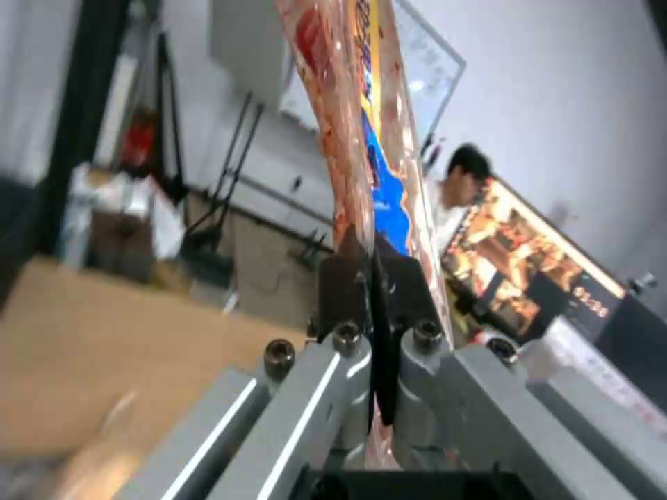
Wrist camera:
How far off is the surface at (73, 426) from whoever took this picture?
about 37.5 cm

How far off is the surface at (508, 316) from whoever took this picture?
about 139.0 cm

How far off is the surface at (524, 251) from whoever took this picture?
about 140.0 cm

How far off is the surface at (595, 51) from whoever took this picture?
about 310.1 cm

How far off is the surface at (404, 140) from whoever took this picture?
about 16.6 cm

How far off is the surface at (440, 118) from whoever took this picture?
about 305.4 cm

